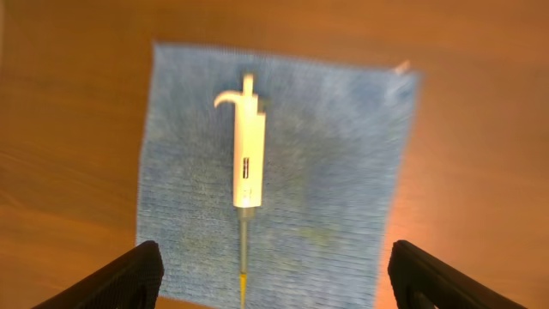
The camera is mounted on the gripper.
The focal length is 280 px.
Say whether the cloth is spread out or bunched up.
The cloth is spread out flat.
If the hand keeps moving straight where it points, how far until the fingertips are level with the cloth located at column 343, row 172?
19.5 centimetres
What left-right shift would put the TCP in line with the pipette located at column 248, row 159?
Left 3.2 centimetres
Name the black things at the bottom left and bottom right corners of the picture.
The gripper's fingers.
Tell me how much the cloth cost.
Can't tell from the photo.
